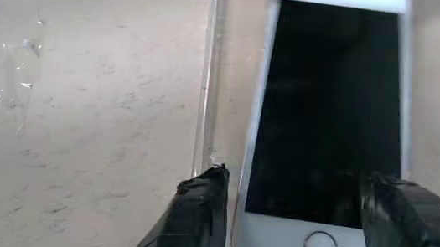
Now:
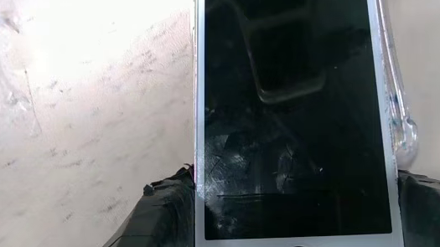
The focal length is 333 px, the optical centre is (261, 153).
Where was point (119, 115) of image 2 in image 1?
[92, 135]
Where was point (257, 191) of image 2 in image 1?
moved
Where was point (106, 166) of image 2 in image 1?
[66, 174]
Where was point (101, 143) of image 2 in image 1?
[69, 155]
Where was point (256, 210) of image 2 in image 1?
moved
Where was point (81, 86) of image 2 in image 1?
[70, 106]
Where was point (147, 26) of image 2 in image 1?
[138, 74]
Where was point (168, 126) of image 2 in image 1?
[128, 153]
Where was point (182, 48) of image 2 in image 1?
[159, 95]
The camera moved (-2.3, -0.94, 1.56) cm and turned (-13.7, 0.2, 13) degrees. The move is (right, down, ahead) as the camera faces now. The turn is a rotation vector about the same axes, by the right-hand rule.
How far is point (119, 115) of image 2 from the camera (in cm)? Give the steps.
Same point in image 1: (92, 135)
Lens distortion: small
Corrected for the turn = (92, 135) rotated by (13.7, -0.2, -13) degrees = (77, 94)
Disparity in x = 77 − 119 = -42 px
Pixels from centre = 77 − 261 = -184 px
Depth = (focal length × move right − pixels from centre × move ahead) / disparity = (333 × (-2.3) − (-184) × 1.56) / (-42) = (-765.9 − (-287.04)) / (-42) = -478.86 / (-42) = 11.4 cm
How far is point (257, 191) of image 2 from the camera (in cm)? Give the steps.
Same point in image 1: it moved, so can't triangulate
Depth ≈ 9.1 cm
